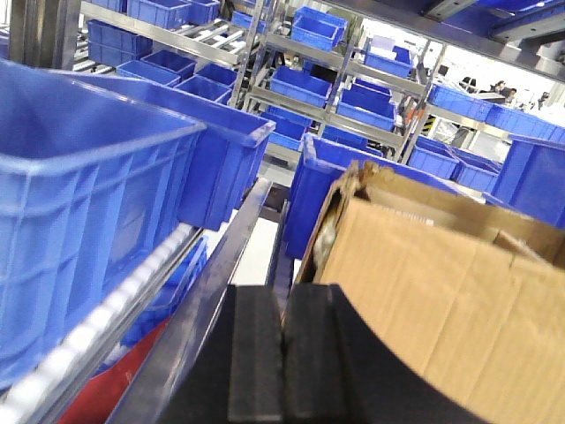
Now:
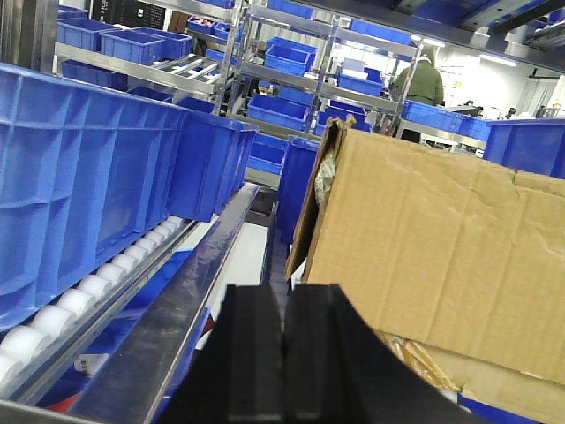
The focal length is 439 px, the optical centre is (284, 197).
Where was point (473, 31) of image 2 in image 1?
[504, 43]
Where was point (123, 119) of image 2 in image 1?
[133, 164]
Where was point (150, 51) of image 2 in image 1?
[176, 15]
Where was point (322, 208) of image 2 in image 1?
[319, 271]
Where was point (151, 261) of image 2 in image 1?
[157, 279]
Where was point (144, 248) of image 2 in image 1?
[151, 267]
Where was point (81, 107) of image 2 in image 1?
[90, 174]
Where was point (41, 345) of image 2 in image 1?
[47, 390]
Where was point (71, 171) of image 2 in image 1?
[80, 231]
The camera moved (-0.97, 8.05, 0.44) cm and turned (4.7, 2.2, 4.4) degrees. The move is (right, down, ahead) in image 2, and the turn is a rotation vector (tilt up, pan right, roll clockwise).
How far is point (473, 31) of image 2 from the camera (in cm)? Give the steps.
Same point in image 1: (504, 43)
Lens distortion: small
With the camera's turn undone = (504, 43) rotated by (-4.7, -2.2, -4.4) degrees = (467, 70)
Disparity in y = 70 - 31 = 39 px
Pixels from centre = 70 - 197 = -127 px
Depth = (focal length * move down - pixels from centre * move ahead) / disparity = (439 * 8.05 - (-127) * 0.44) / 39 = (3533.95 - (-55.88)) / 39 = 3589.83 / 39 = 92.0 cm
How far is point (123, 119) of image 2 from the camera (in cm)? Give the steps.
Same point in image 1: (133, 164)
Lens distortion: small
With the camera's turn undone = (133, 164) rotated by (-4.7, -2.2, -4.4) degrees = (113, 212)
Disparity in y = 212 - 119 = 93 px
Pixels from centre = 212 - 197 = 15 px
Depth = (focal length * move down - pixels from centre * move ahead) / disparity = (439 * 8.05 - 15 * 0.44) / 93 = (3533.95 - 6.6) / 93 = 3527.35 / 93 = 37.9 cm
